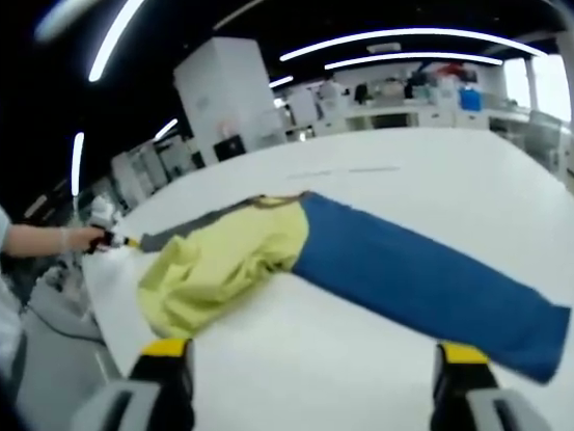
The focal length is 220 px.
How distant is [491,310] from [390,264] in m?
0.119

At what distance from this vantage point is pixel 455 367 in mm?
55

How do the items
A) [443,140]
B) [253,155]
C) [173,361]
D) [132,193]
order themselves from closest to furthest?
[173,361], [443,140], [253,155], [132,193]

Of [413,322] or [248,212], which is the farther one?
[248,212]

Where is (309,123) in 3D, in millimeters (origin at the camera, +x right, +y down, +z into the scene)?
(244, -1093, 2397)

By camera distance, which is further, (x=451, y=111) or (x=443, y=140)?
(x=451, y=111)

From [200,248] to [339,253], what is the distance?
253 mm

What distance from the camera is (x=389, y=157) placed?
1.710ft

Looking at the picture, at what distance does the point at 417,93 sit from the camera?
13.554 feet

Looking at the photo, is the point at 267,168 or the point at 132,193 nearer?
the point at 267,168

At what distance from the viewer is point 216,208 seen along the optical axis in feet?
1.873

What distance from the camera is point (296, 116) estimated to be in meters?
2.442

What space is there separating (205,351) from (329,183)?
398 millimetres

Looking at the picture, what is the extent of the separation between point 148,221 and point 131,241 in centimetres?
31.6

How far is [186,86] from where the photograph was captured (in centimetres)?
269.8

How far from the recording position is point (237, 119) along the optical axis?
106.17 inches

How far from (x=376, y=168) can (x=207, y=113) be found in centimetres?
305.1

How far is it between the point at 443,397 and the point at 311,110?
8.705 feet

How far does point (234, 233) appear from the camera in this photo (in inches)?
15.10

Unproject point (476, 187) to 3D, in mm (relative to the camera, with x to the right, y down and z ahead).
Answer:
(333, -63, 278)

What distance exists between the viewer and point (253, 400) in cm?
12.4

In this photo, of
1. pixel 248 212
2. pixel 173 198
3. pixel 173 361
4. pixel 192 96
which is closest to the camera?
pixel 173 361

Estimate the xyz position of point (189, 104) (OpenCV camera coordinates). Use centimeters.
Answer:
(-153.2, -174.6, 282.9)
